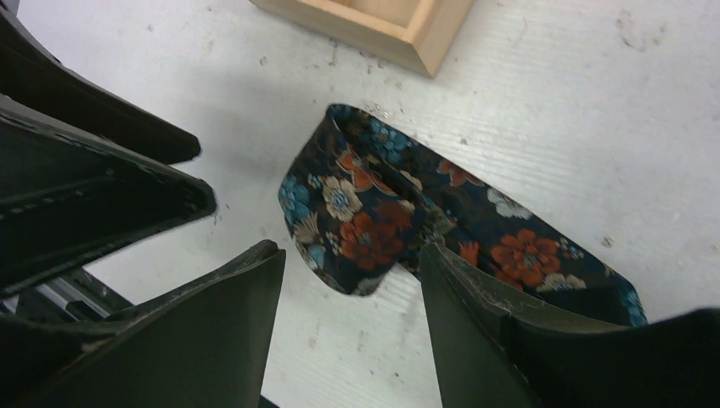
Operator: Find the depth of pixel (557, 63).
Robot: 0.206 m
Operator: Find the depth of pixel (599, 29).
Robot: 0.198 m
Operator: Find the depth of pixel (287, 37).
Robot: 0.276 m
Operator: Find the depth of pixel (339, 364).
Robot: 0.254 m
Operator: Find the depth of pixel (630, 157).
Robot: 0.192 m
